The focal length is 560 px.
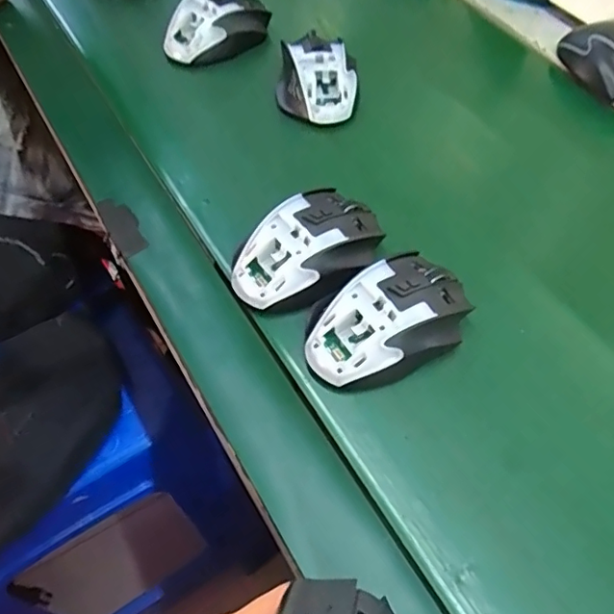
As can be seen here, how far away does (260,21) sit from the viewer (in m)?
0.567

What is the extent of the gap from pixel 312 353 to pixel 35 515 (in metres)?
0.312

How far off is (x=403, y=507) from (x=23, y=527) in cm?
35.4

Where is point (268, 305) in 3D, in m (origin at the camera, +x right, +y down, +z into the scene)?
(-0.026, -0.001, 0.375)

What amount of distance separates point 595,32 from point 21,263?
599 mm

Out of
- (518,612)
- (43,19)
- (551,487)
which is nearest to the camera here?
(518,612)

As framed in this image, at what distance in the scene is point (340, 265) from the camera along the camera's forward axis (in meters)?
0.380

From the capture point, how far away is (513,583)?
0.292 metres

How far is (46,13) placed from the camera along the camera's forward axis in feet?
2.001

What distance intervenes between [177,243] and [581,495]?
0.308 metres

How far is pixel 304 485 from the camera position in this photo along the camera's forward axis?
0.306 meters

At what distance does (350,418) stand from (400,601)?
0.105 meters

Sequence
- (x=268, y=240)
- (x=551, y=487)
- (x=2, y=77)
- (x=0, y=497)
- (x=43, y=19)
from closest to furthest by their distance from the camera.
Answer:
(x=551, y=487)
(x=268, y=240)
(x=0, y=497)
(x=43, y=19)
(x=2, y=77)

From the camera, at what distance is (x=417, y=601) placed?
0.275m

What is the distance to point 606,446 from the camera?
0.332 meters

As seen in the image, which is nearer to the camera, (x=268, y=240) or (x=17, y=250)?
(x=268, y=240)

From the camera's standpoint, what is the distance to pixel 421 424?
13.39 inches

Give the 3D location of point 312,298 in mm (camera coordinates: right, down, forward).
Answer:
(4, -6, 378)

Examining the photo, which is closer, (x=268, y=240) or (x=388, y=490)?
(x=388, y=490)

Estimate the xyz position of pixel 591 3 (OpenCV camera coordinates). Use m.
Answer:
(0.284, -0.304, 0.558)

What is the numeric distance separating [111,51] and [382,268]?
1.320ft

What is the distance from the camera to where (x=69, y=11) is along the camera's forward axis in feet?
1.984

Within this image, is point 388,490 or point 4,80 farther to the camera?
point 4,80
